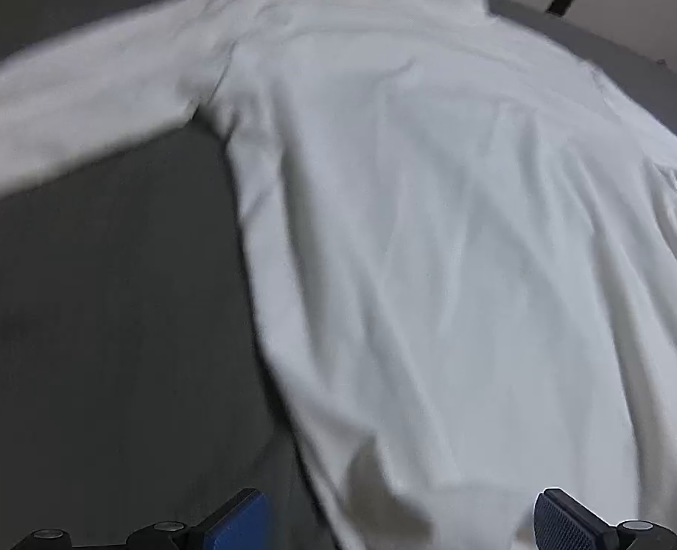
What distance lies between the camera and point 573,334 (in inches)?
14.10

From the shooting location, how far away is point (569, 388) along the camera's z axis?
0.33 meters

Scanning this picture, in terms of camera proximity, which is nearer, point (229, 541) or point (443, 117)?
point (229, 541)

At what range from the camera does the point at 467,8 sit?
58.3cm

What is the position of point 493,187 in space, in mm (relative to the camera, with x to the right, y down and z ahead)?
(119, -70, 422)

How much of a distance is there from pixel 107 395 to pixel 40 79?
0.772 feet

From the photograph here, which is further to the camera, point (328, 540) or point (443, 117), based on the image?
point (443, 117)

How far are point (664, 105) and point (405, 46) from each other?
0.48 metres

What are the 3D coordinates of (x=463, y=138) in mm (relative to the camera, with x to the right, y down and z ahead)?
(101, -115, 447)

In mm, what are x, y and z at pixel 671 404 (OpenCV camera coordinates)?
(245, 88, 351)

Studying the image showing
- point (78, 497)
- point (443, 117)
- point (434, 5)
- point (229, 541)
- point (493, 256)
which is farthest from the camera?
point (434, 5)

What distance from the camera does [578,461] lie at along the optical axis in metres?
0.30

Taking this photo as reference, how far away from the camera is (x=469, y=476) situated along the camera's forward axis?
27.1cm

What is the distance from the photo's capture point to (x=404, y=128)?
0.43 meters

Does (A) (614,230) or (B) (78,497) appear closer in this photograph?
(B) (78,497)

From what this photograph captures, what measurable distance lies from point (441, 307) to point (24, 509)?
0.26 m

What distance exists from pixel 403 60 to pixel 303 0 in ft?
0.40

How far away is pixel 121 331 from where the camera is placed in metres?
0.28

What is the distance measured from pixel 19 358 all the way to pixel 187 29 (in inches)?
11.97

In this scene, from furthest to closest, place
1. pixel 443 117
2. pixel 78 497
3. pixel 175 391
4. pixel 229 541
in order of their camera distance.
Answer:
pixel 443 117 → pixel 175 391 → pixel 78 497 → pixel 229 541

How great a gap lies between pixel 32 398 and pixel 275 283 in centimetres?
14.5

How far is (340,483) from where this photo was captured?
0.821 ft

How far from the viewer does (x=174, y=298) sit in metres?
0.30
